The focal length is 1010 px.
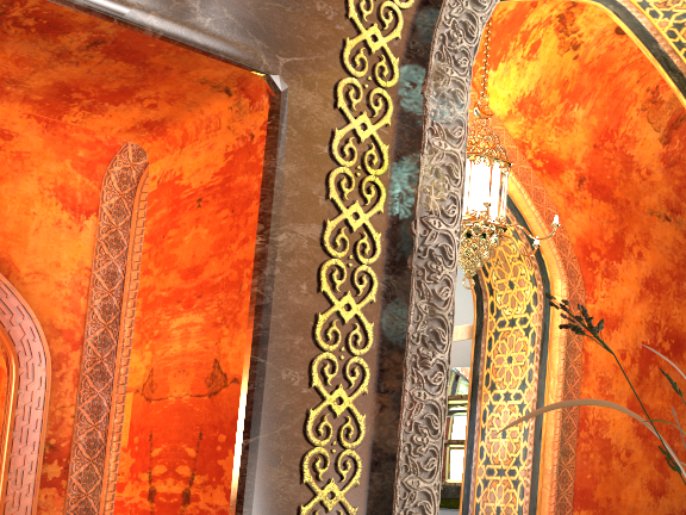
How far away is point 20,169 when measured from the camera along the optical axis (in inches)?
260

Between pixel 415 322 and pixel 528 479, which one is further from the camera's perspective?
pixel 528 479

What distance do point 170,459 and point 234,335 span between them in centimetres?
62

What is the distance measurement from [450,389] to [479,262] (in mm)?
3842

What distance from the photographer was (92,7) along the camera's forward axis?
3521mm

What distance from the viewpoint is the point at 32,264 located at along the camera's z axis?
6550 mm

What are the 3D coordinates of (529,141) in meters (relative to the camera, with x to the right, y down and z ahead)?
(1.56, -1.01, 8.81)

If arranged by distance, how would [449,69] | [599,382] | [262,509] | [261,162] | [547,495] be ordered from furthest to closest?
[599,382]
[547,495]
[449,69]
[261,162]
[262,509]

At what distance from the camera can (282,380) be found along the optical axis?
366cm

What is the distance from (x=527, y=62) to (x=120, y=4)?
5468 mm

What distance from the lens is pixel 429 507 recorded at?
379cm

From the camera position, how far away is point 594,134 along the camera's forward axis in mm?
9120

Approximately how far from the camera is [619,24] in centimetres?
655

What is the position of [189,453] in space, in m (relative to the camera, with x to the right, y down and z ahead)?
(-0.55, 0.73, 3.89)

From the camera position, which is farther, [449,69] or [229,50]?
[449,69]

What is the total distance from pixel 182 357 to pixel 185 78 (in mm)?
1026

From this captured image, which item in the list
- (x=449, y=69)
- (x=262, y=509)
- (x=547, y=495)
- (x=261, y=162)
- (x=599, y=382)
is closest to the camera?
(x=262, y=509)

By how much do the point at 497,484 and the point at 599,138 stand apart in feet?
10.7

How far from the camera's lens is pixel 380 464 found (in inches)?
150

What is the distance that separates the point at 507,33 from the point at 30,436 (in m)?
4.62

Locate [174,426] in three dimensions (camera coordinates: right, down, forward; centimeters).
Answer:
(-63, 65, 405)

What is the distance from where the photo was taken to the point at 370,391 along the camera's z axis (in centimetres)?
384

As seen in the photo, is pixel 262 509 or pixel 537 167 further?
pixel 537 167
